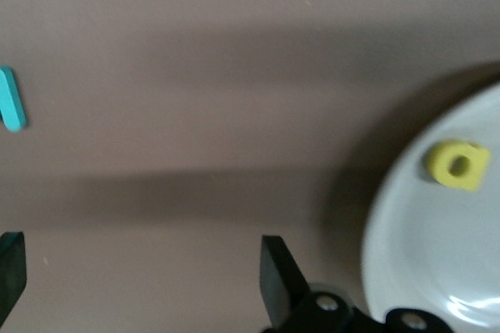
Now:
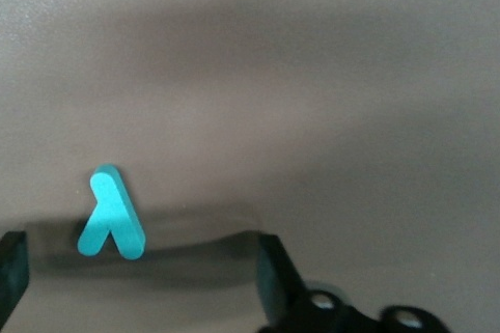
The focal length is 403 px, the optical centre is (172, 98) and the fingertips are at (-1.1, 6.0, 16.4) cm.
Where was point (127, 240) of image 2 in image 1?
[11, 118]
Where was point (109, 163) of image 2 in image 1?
[6, 64]
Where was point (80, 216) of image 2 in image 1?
out of view
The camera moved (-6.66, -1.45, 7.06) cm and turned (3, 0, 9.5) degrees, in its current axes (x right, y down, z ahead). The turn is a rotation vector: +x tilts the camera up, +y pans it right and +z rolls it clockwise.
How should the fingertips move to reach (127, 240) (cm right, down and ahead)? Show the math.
In image 1: (11, 118)
Lens distortion: small
Without the rotation = (11, 118) rotated by (-3, 0, -9.5) degrees = (17, 166)
Parallax in x = 17 − 127 = -110 px
Pixels from centre = 17 − 172 = -155 px
Depth = (focal length × move right − pixels from centre × move ahead) ÷ parallax = (403 × (-6.66) − (-155) × 7.06) ÷ (-110) = (-2683.98 − (-1094.3)) ÷ (-110) = -1589.68 ÷ (-110) = 14.5 cm
Right of the camera = (x − centre x) × depth ÷ focal length = (127 − 172) × 14.5 ÷ 403 = -1.6 cm
Down from the camera = (y − centre y) × depth ÷ focal length = (240 − 98) × 14.5 ÷ 403 = 5.1 cm
From the fingertips = (right, down, depth) − fingertips = (-1.6, 5.1, 14.5) − (-1.1, 6.0, 16.4) = (-0.5, -0.9, -1.9) cm
If I closed now, would that point be between the fingertips? maybe
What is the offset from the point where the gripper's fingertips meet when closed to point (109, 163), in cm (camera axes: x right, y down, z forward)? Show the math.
In image 1: (6, 64)
Lens distortion: small
Without the rotation = (6, 64) rotated by (-3, 0, -9.5) degrees = (5, 113)
Parallax in x = 5 − 109 = -104 px
Pixels from centre = 5 − 172 = -167 px
Depth = (focal length × move right − pixels from centre × move ahead) ÷ parallax = (403 × (-6.66) − (-167) × 7.06) ÷ (-104) = (-2683.98 − (-1179.02)) ÷ (-104) = -1504.96 ÷ (-104) = 14.5 cm
Right of the camera = (x − centre x) × depth ÷ focal length = (109 − 172) × 14.5 ÷ 403 = -2.3 cm
Down from the camera = (y − centre y) × depth ÷ focal length = (163 − 98) × 14.5 ÷ 403 = 2.3 cm
From the fingertips = (right, down, depth) − fingertips = (-2.3, 2.3, 14.5) − (-1.1, 6.0, 16.4) = (-1.2, -3.7, -1.9) cm
If I closed now, would that point be between the fingertips? no
